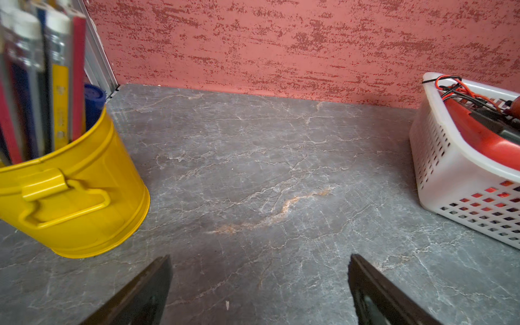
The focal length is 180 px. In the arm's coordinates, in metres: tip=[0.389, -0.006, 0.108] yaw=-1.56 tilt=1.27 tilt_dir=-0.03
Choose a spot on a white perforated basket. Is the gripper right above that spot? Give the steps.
White perforated basket: pixel (468, 188)
Where the gripper would land: (244, 305)
Offset right in the image ≈ 0.234 m
Offset up in the image ≈ 0.087 m
Image right, in the arm's axes = (cos(yaw), sin(yaw)) = (cos(-1.56), sin(-1.56)) = (0.011, -1.000)
Image up, in the arm's axes = (-sin(yaw), cos(yaw)) = (1.000, 0.011)
Move = offset right * image right + offset up * image up = 0.234 * (0.011, -1.000) + 0.087 * (1.000, 0.011) = (0.090, -0.233) m
New position = tip + move = (0.389, -0.006) + (0.090, -0.233) = (0.479, -0.239) m
Length of the move = sqrt(0.090^2 + (-0.233)^2) = 0.250 m
Lined up (within 0.02 m)? 0.250 >= 0.02, so no
